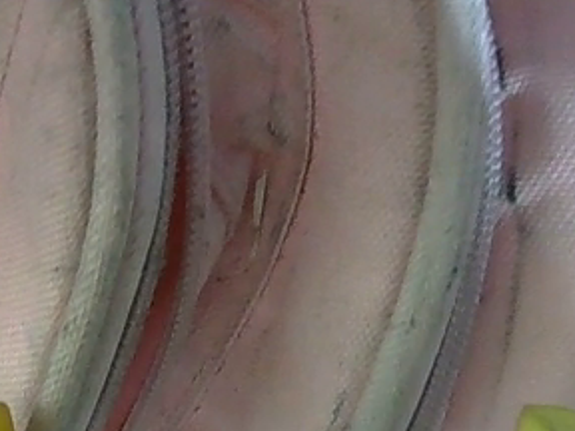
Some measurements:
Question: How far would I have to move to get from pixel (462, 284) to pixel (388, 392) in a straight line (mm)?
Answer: 17 millimetres

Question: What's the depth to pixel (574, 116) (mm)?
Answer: 97 millimetres

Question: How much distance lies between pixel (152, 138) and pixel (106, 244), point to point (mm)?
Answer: 15 millimetres

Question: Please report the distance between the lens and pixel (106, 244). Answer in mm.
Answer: 99 millimetres

